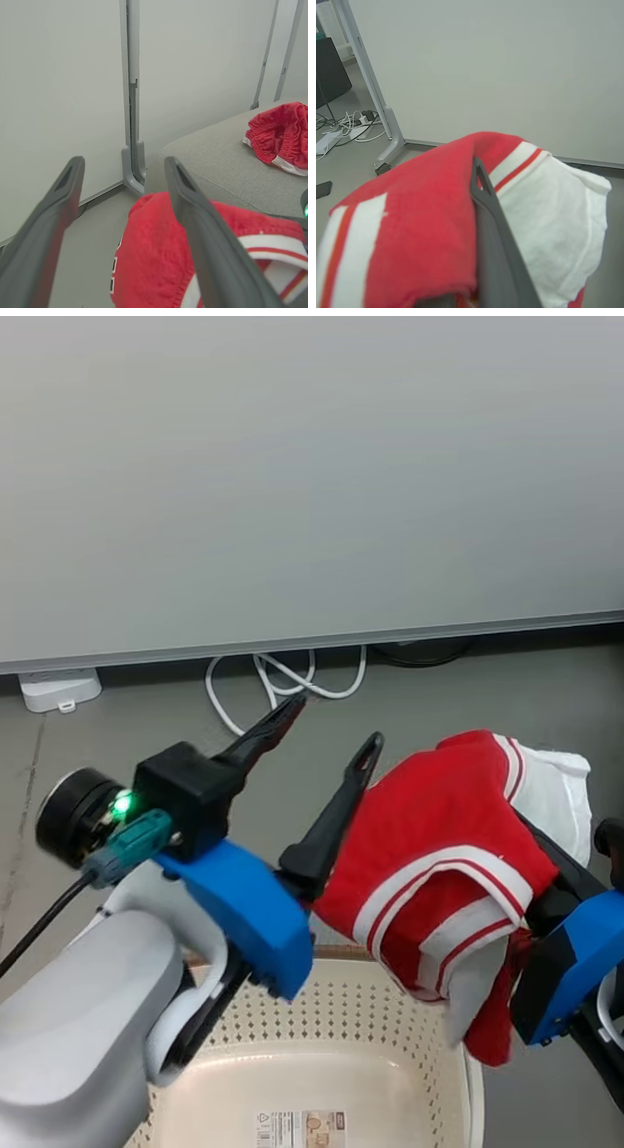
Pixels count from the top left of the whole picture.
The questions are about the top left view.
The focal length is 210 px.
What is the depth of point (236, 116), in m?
0.808
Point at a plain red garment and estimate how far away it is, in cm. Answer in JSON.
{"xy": [288, 136], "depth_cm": 44.9}
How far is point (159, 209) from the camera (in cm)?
18.7
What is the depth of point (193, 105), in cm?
103.4
